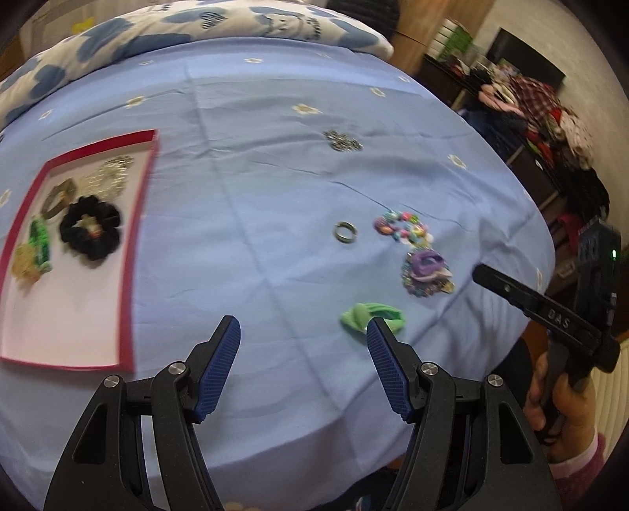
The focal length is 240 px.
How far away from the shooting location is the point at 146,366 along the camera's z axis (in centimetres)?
14.0

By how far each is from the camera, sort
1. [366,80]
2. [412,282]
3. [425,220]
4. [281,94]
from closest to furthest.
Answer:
1. [412,282]
2. [425,220]
3. [281,94]
4. [366,80]

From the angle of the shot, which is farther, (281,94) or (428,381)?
(281,94)

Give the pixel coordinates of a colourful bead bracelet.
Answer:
[403, 230]

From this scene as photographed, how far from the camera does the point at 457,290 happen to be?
231 millimetres

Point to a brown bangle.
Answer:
(59,195)

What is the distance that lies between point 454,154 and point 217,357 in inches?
22.96

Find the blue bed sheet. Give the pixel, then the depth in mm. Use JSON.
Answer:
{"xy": [256, 118], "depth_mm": 326}

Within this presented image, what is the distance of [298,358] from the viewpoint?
0.553 feet

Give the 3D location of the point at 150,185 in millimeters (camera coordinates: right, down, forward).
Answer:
(-174, -84, 227)

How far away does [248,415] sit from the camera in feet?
0.455

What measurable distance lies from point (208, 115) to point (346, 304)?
336 millimetres

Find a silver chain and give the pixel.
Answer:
(342, 140)

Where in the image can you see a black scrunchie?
[91,228]

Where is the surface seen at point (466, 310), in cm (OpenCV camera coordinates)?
(18.2, 5.8, 22.4)

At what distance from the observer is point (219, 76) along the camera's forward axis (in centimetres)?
39.0

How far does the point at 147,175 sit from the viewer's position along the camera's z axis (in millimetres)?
217

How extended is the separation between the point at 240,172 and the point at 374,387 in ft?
0.842

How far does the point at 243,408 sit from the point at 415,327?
0.522 ft

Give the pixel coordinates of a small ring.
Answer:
(346, 232)

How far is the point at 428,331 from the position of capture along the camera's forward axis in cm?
20.1

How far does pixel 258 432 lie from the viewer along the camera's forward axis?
13.2 cm

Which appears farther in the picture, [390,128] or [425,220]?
[390,128]
